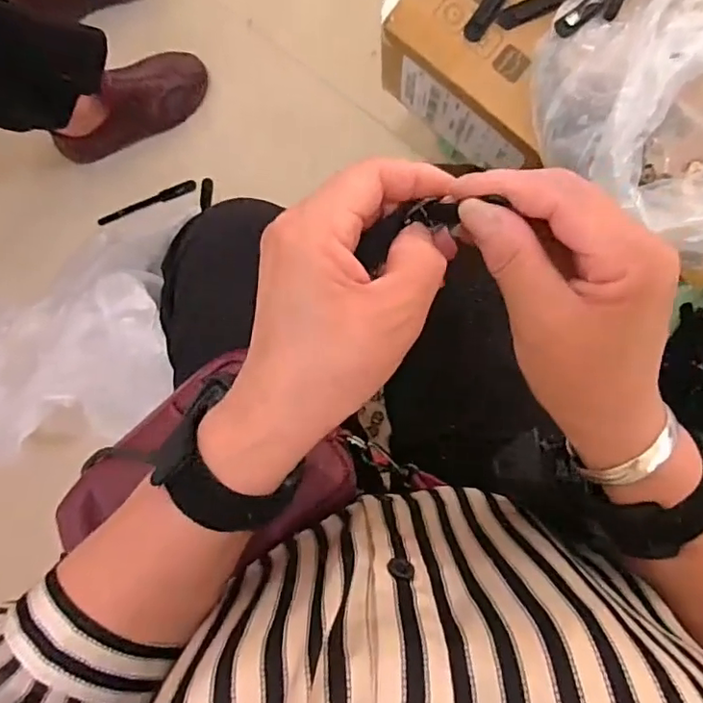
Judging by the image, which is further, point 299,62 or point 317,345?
point 299,62

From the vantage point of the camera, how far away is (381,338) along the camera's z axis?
0.695 ft

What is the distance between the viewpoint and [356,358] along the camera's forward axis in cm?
21.1

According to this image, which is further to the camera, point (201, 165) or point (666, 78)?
point (201, 165)

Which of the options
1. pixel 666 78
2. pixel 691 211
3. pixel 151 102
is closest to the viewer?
pixel 666 78

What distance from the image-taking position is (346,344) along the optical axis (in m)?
0.210

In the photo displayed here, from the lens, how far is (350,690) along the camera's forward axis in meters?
0.172

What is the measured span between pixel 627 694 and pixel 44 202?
94.9 cm

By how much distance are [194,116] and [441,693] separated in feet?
2.813

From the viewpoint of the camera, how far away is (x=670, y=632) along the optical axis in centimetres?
23.7

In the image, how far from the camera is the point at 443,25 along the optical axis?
0.495 m

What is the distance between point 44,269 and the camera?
90.8 cm

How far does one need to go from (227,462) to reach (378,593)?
7.6cm

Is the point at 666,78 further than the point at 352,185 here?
Yes

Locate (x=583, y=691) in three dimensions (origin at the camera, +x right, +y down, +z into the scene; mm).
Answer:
(93, 136, 221)

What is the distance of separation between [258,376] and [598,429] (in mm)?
138

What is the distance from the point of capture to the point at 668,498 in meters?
0.239

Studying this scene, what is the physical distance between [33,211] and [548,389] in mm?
890

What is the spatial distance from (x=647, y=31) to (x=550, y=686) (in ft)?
1.470

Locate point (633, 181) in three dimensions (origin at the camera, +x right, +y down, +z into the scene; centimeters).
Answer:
(22.2, -13.3, 43.0)

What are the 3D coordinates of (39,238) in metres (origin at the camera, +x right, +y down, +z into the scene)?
(-0.469, -0.173, 0.899)

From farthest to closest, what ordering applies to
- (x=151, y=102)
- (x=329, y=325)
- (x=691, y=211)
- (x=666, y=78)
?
1. (x=151, y=102)
2. (x=691, y=211)
3. (x=666, y=78)
4. (x=329, y=325)

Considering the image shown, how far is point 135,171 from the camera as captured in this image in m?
0.896
